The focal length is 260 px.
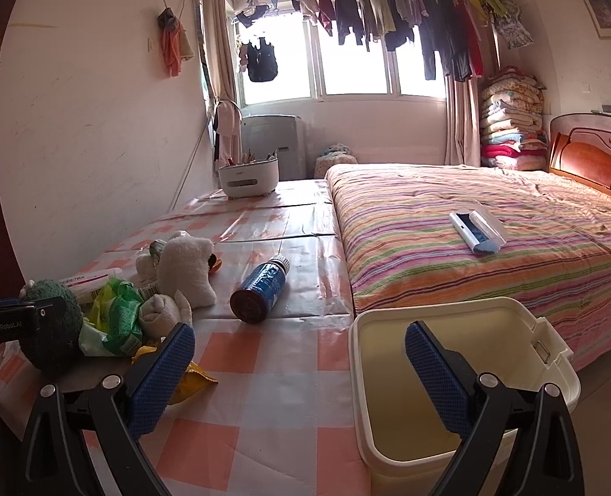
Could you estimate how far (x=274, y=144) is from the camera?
2117 millimetres

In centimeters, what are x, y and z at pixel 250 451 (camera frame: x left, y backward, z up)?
(3.7, -13.8, -13.9)

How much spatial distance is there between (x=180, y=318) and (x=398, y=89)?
2.931m

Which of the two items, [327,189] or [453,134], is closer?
[327,189]

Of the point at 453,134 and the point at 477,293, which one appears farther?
the point at 453,134

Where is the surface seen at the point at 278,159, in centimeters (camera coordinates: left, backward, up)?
(22.3, -215.3, 75.0)

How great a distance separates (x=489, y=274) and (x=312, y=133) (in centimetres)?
258.0

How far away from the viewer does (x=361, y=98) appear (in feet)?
7.879

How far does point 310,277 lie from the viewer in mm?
360

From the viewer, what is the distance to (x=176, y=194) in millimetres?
1205

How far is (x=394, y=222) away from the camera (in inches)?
20.25

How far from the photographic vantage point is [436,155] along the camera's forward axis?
254.2cm

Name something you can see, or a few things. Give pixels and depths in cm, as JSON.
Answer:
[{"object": "striped bed", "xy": [490, 246], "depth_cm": 34.5}]

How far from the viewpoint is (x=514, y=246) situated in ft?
1.173

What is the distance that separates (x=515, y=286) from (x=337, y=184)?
841 mm

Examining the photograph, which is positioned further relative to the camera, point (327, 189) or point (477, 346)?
point (327, 189)

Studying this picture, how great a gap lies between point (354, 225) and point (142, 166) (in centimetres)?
91.7

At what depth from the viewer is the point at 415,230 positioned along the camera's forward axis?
0.471 meters
